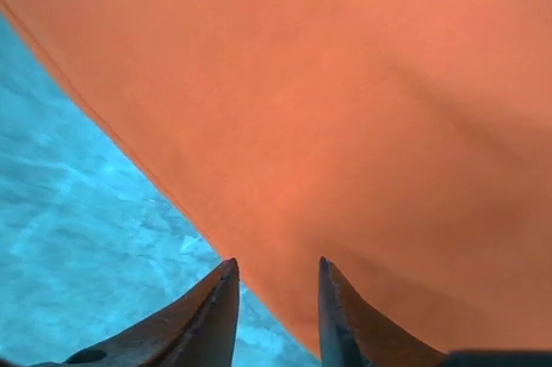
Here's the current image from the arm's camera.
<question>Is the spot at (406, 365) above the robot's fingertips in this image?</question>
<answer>nope</answer>
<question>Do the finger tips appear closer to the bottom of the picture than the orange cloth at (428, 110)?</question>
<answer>yep</answer>
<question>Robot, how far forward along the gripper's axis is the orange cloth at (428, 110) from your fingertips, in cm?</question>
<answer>6 cm</answer>
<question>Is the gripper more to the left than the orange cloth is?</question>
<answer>yep</answer>
